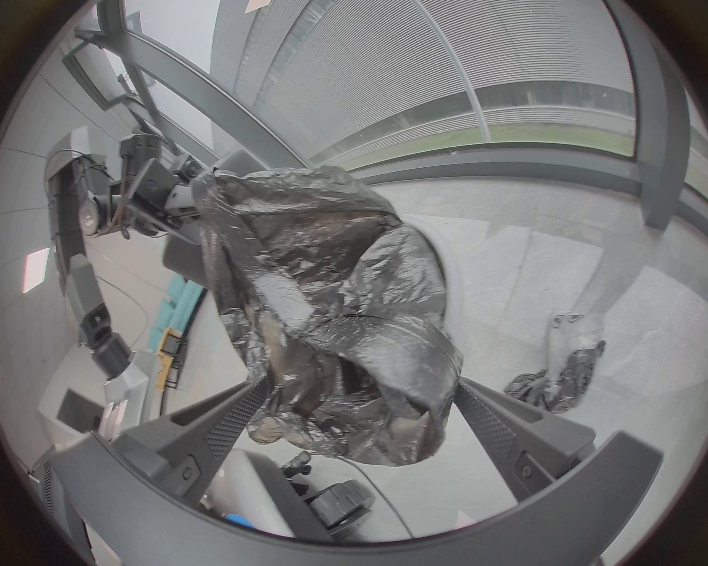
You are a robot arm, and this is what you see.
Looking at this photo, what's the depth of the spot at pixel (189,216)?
The spot at pixel (189,216) sits about 15.7 cm away.
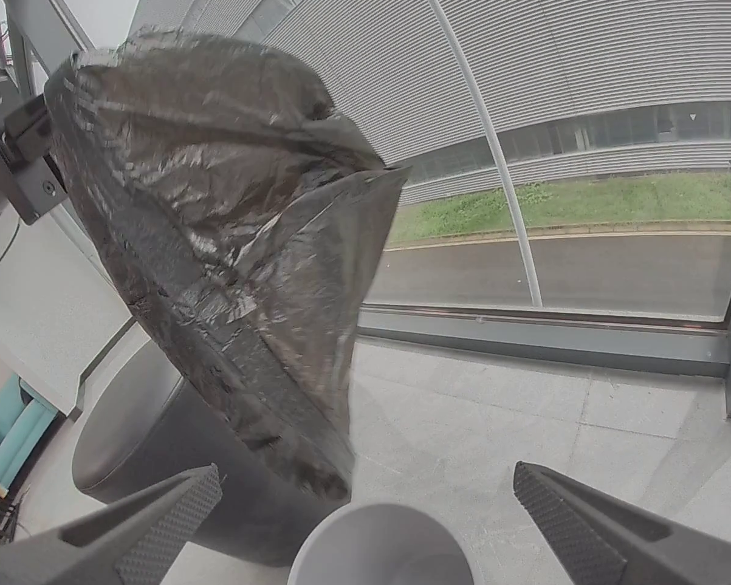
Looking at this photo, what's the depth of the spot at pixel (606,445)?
The spot at pixel (606,445) sits about 39.1 cm away.
